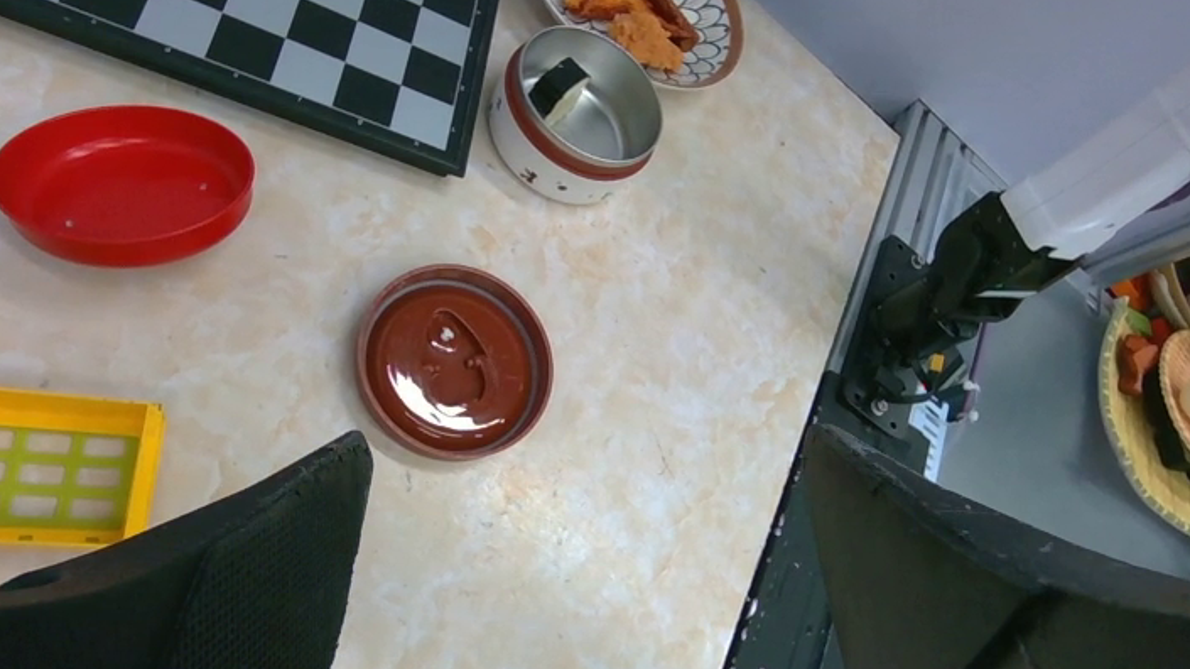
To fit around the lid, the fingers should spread 11.5 centimeters.
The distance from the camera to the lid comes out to 43.4 centimeters.
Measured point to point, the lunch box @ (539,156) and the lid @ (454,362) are 14.8 centimeters apart.
